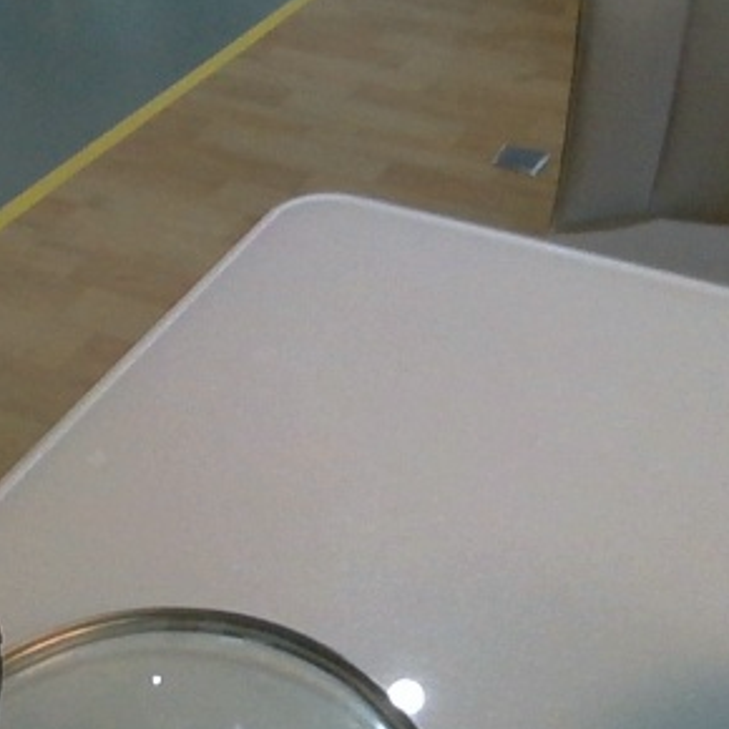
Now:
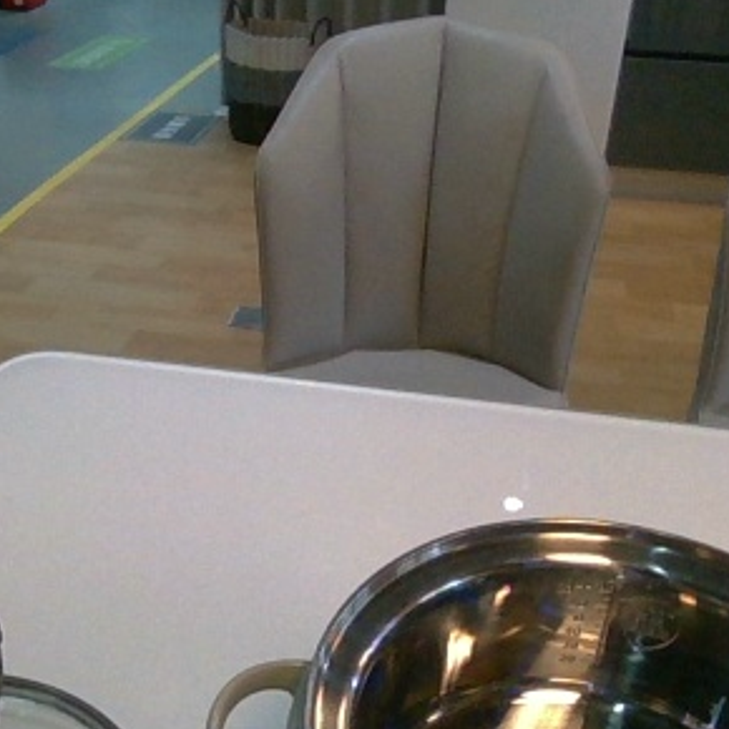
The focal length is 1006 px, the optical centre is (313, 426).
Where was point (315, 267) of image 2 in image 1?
[634, 114]
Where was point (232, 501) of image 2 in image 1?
[558, 418]
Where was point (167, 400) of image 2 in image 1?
[478, 272]
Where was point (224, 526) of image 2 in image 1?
[548, 451]
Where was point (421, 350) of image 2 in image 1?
out of view
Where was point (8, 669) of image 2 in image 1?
[280, 604]
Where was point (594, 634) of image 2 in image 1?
out of view
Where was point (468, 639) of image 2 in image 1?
out of view
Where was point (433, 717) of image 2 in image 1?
out of view
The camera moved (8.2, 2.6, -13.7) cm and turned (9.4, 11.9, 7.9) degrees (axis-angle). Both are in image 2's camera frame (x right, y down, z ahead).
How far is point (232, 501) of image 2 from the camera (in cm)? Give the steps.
In image 1: (558, 418)
Lens distortion: small
Corrected for the turn = (558, 418) rotated by (-9.4, -11.9, -7.9) degrees = (354, 563)
Disparity in x = 354 - 232 = 122 px
Pixels from centre = 354 - 313 = 41 px
Depth = (focal length * move right - pixels from centre * move ahead) / disparity = (1006 * 8.2 - 41 * (-13.7)) / 122 = (8249.2 - (-561.7)) / 122 = 8810.9 / 122 = 72.2 cm
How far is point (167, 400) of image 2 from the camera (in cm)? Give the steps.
In image 1: (478, 272)
Lens distortion: small
Corrected for the turn = (478, 272) rotated by (-9.4, -11.9, -7.9) degrees = (256, 433)
Disparity in x = 256 - 167 = 89 px
Pixels from centre = 256 - 313 = -57 px
Depth = (focal length * move right - pixels from centre * move ahead) / disparity = (1006 * 8.2 - (-57) * (-13.7)) / 89 = (8249.2 - 780.9) / 89 = 7468.3 / 89 = 83.9 cm
